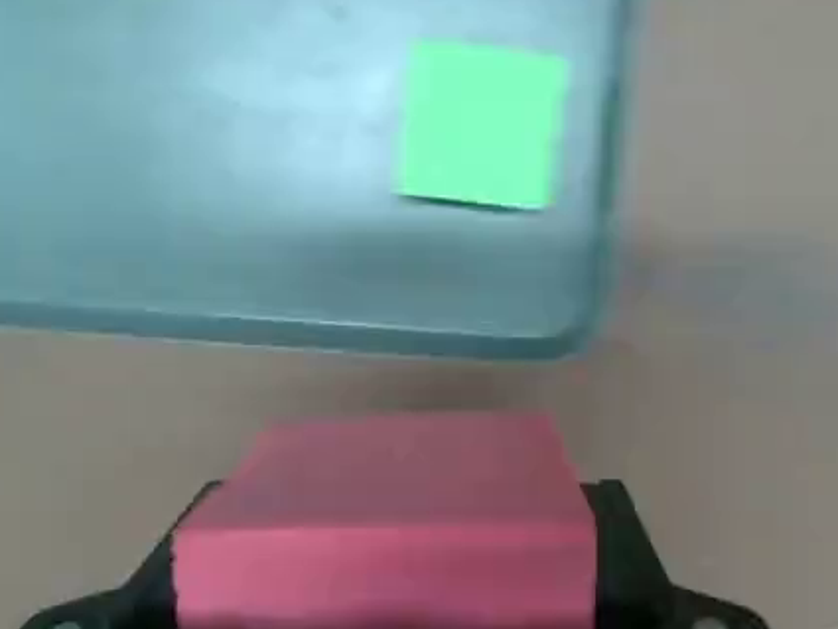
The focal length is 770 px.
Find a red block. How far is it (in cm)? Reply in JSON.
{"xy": [397, 564], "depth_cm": 10.5}
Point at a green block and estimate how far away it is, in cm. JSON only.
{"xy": [482, 135], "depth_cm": 29.9}
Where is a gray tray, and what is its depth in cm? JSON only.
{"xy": [142, 2], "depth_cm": 34.7}
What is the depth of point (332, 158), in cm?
36.1
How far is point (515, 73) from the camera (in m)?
0.296
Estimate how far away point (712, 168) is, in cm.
36.9
